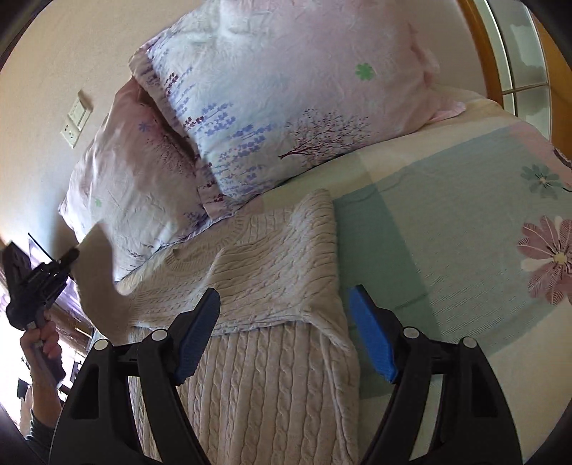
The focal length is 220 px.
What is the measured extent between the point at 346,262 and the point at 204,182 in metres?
0.325

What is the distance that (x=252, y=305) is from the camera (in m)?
0.229

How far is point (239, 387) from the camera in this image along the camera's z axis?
16.5cm

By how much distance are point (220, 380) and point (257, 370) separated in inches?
1.89

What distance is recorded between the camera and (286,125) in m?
0.280

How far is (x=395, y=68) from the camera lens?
205 mm

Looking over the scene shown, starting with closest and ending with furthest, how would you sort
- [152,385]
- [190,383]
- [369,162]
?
[152,385] → [190,383] → [369,162]

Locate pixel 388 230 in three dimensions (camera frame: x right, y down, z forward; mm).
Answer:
(104, -3, 206)

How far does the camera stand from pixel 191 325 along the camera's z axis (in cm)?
8.1

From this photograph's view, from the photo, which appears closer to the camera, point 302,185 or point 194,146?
point 302,185

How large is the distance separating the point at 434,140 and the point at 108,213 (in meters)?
0.612

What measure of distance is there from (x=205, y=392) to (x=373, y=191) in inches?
11.79

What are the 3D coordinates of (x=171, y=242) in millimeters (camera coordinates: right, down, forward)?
(-260, 22, 454)

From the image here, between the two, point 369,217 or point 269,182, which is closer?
point 369,217

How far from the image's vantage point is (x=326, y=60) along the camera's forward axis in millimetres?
206

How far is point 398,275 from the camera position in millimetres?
170

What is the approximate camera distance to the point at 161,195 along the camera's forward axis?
14.60 inches

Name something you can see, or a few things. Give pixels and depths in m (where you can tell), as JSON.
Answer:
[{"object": "cream cable-knit sweater", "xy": [272, 285]}, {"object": "patchwork bedspread", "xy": [446, 222], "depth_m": 0.162}]
